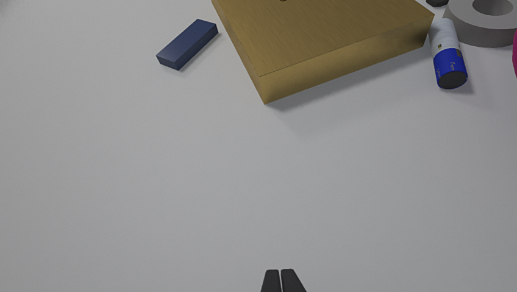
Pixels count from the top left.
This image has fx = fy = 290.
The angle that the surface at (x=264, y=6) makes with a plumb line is 90 deg.
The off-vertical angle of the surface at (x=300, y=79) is 0 deg.
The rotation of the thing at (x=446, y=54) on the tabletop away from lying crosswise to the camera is 78 deg.
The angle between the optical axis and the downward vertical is 36 deg.
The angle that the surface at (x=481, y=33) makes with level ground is 90 deg.
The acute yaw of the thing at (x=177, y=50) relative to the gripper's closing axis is 55 deg.
